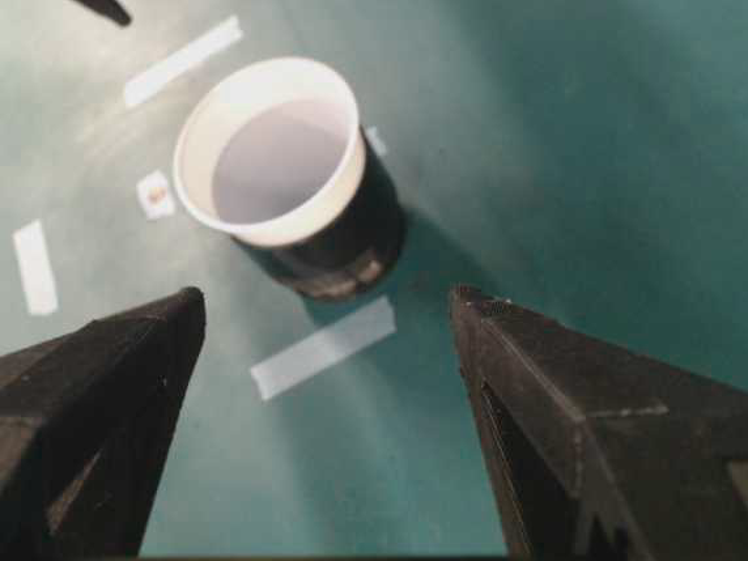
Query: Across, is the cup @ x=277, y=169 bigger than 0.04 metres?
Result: yes
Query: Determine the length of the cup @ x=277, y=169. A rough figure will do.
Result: 0.11 metres
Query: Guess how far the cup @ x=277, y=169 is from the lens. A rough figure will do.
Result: 0.34 metres
